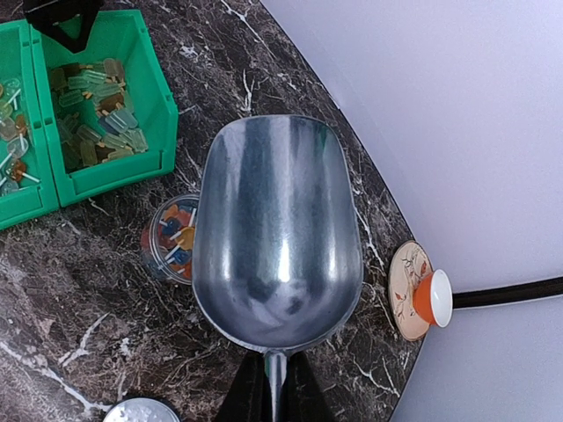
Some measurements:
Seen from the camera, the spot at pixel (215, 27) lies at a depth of 42.2 centimetres.
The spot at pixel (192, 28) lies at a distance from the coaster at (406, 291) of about 60.4 centimetres.
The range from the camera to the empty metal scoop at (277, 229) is 9.6 centimetres.
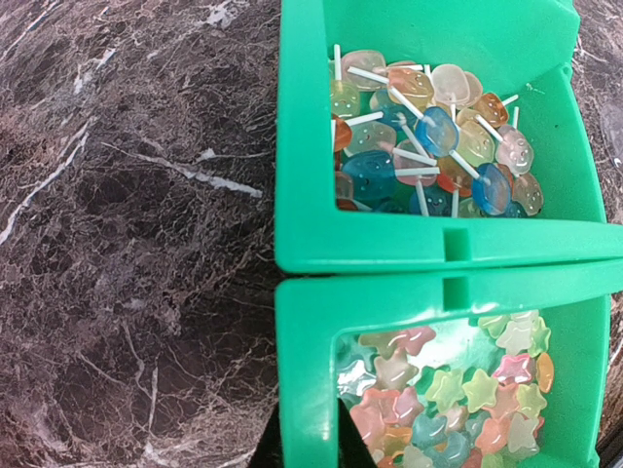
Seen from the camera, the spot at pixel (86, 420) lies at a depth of 17.1 centimetres.
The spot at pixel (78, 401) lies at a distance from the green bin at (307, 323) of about 21.6 centimetres.
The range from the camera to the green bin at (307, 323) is 5.6 centimetres.
